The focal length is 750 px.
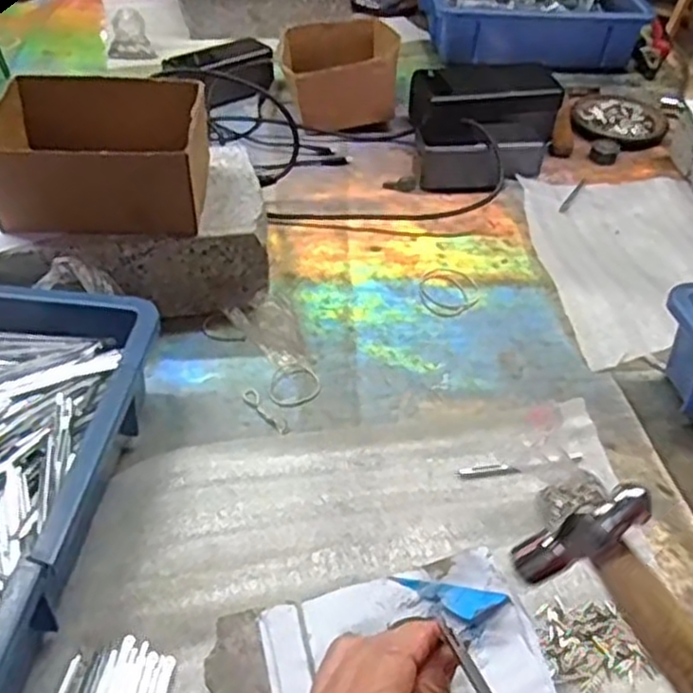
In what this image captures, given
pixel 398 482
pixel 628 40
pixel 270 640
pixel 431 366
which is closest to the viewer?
pixel 270 640

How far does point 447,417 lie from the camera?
1.819 ft

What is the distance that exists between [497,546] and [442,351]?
182 mm

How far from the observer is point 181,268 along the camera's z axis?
23.24 inches

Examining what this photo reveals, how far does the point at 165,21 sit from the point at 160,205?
0.632m

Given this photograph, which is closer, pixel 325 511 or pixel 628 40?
pixel 325 511

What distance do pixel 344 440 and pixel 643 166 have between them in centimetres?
51.6

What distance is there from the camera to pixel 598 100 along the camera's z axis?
2.989 feet

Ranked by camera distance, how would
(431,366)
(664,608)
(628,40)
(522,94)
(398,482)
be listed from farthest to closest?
(628,40), (522,94), (431,366), (398,482), (664,608)

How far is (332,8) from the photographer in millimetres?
1022

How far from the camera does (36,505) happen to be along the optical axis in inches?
17.32

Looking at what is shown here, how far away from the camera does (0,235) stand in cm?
55.8

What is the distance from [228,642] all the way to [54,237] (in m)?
0.329

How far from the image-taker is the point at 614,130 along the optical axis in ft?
2.812

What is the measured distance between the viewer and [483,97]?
0.785m

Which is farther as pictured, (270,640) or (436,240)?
(436,240)

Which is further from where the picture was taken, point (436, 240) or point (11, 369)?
point (436, 240)

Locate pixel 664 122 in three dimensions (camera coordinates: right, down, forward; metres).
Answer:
(0.368, -0.258, 0.871)

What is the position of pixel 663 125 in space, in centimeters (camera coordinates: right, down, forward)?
(36.6, -25.5, 86.9)

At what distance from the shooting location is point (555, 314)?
25.42 inches

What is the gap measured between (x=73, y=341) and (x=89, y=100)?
20.2 cm

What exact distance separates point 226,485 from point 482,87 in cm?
52.7

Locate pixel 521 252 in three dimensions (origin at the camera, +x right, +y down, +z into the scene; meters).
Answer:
(0.165, -0.088, 0.706)
